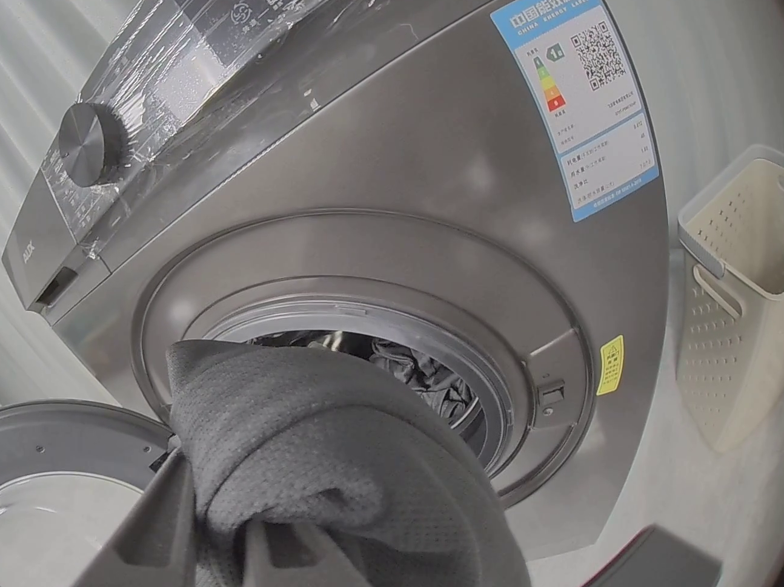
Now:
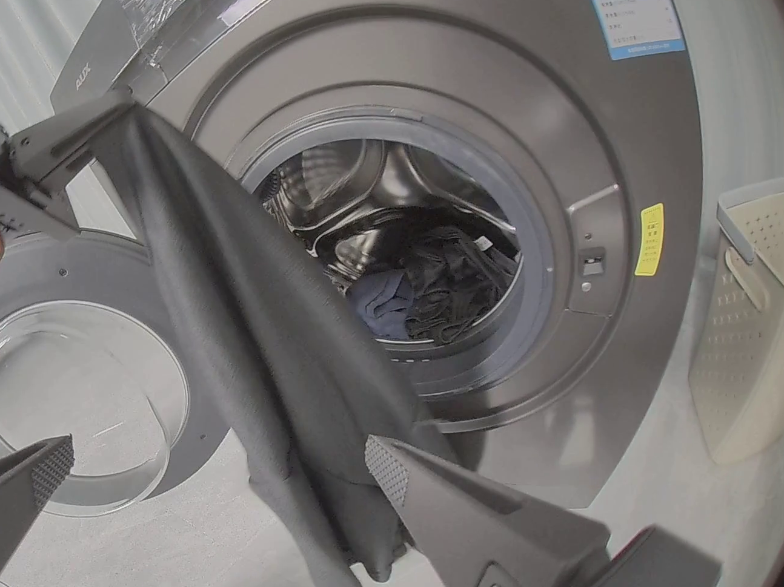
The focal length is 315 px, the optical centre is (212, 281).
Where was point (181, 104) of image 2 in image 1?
[126, 295]
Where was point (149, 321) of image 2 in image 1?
[132, 481]
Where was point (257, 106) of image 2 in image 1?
[201, 296]
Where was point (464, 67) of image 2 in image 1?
[406, 256]
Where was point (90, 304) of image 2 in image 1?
[72, 473]
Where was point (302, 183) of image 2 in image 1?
hidden
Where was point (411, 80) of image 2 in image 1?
[350, 273]
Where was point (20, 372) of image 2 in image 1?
[14, 538]
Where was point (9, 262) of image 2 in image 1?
out of view
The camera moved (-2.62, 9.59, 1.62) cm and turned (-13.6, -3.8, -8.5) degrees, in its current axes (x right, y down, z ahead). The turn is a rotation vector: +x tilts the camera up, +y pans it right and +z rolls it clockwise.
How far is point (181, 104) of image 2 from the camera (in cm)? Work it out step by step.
Same point in image 1: (126, 295)
Lens distortion: too large to triangulate
Depth ~ 26.6 cm
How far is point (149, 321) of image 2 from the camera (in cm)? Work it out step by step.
Same point in image 1: (132, 481)
Lens distortion: too large to triangulate
Depth ~ 38.0 cm
